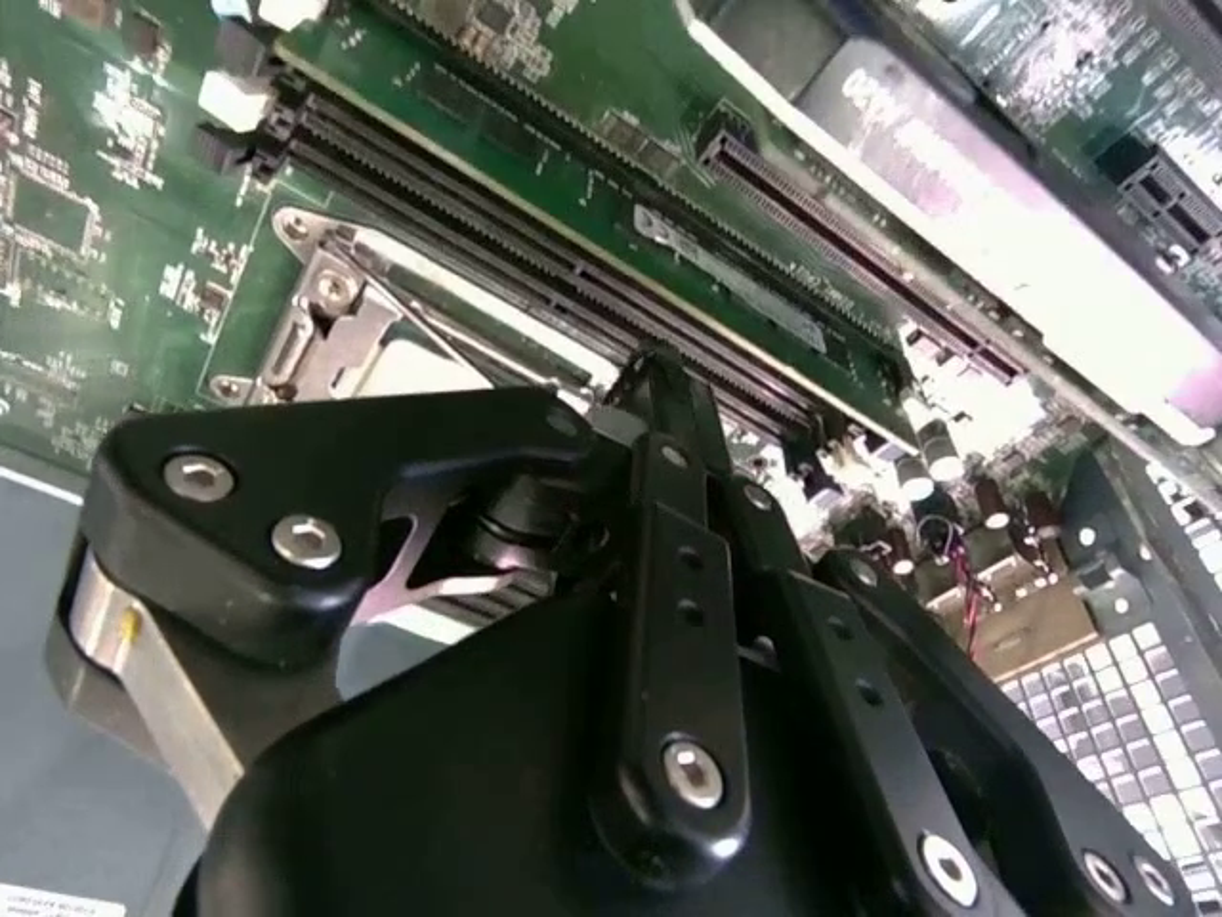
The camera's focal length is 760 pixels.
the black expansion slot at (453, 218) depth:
15.6 cm
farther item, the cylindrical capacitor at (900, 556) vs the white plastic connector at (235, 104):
the cylindrical capacitor
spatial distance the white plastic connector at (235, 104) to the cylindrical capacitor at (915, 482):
17.1 cm
